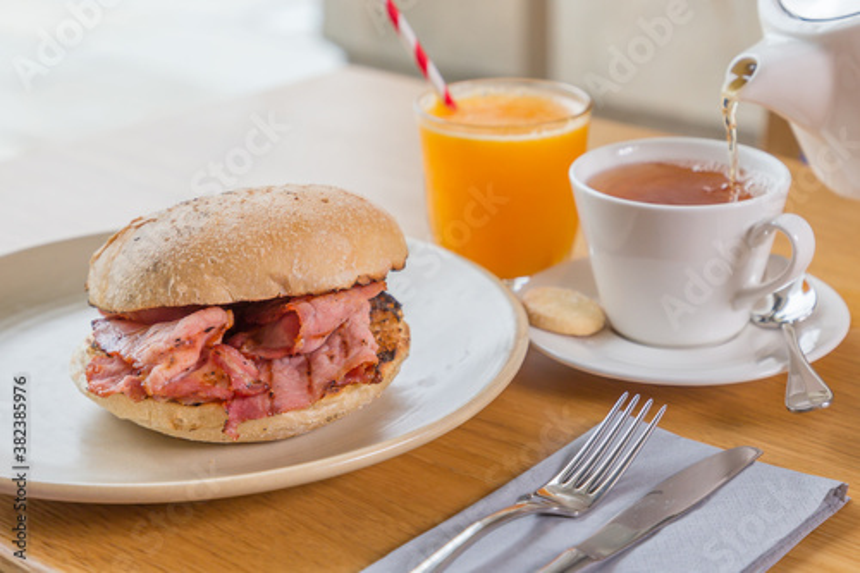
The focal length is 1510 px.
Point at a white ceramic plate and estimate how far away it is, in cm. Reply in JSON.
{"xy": [688, 362], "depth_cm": 63.7}
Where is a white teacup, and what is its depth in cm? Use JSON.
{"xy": [687, 245], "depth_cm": 62.6}
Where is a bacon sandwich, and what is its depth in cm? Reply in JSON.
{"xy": [245, 314], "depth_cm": 60.2}
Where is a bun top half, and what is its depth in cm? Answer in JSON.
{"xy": [246, 250], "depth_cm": 57.9}
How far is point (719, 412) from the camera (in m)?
0.610
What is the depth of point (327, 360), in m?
0.591
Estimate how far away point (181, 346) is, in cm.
56.7
